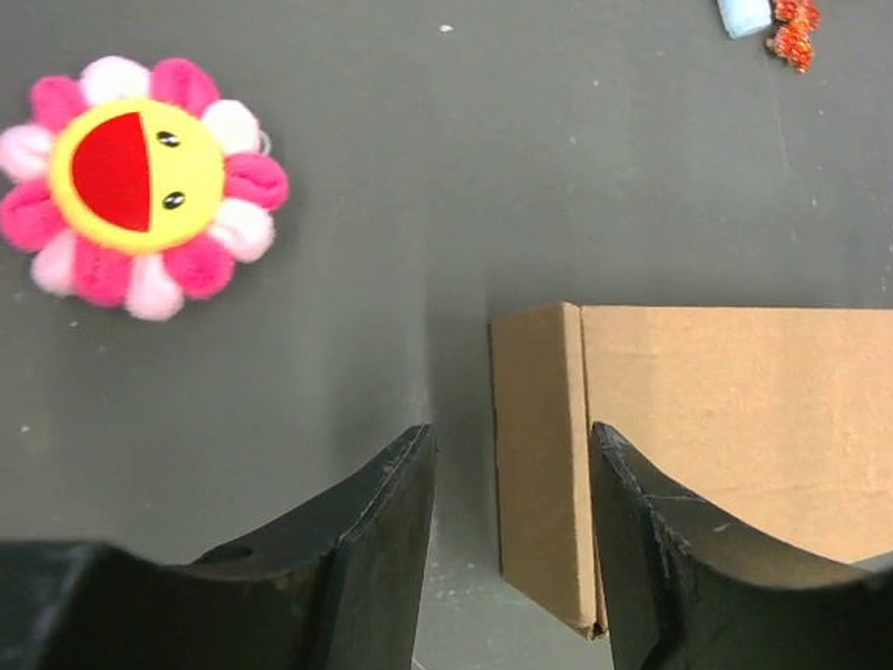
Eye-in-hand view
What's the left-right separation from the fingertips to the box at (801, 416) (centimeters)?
10.0 cm to the right.
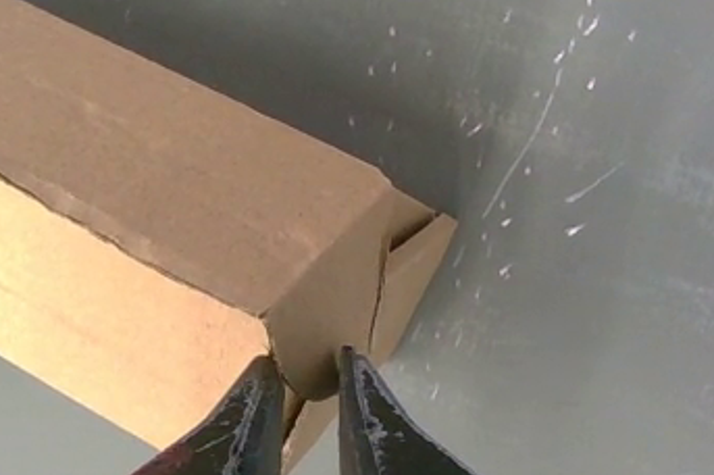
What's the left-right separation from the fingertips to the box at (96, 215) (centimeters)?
4.0 cm to the left.
